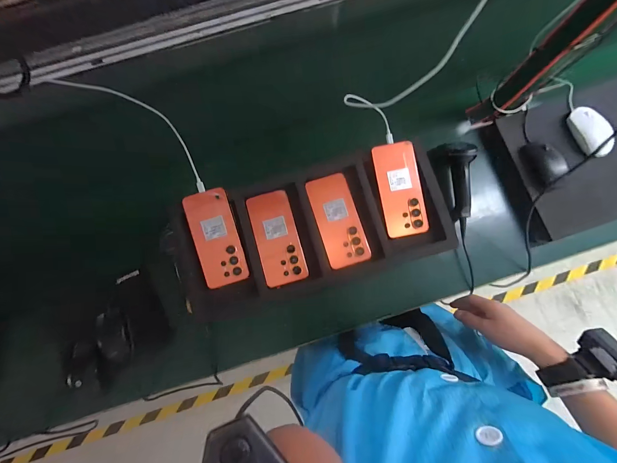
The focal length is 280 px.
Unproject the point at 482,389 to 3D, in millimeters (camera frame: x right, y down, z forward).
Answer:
(187, 171, 301)

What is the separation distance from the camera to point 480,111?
0.635 m

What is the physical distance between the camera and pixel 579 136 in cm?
57.9

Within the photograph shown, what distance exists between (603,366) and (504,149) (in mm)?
445

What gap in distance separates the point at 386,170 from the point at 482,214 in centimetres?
28.6

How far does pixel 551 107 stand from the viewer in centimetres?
60.4

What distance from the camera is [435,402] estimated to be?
283 mm

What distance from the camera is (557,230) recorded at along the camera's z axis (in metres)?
0.576

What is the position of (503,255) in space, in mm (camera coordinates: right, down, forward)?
(427, 53, 613)

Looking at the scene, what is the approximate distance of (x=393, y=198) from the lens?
0.512 m

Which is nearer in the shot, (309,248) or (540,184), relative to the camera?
(309,248)

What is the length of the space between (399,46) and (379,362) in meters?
0.677

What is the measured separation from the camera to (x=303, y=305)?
546 millimetres

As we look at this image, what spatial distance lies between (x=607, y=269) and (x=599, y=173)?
1023 mm

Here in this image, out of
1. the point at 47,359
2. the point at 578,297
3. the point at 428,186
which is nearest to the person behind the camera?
the point at 428,186

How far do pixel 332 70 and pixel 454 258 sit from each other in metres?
0.548

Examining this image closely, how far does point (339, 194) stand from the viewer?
0.517 meters

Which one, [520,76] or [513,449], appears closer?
[513,449]

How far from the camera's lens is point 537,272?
1.271 metres

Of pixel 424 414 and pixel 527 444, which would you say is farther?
pixel 424 414

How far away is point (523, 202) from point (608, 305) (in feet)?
3.782

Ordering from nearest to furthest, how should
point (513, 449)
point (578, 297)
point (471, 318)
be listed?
point (513, 449), point (471, 318), point (578, 297)

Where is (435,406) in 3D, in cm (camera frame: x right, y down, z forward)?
(12.6, 17.5, 27.8)
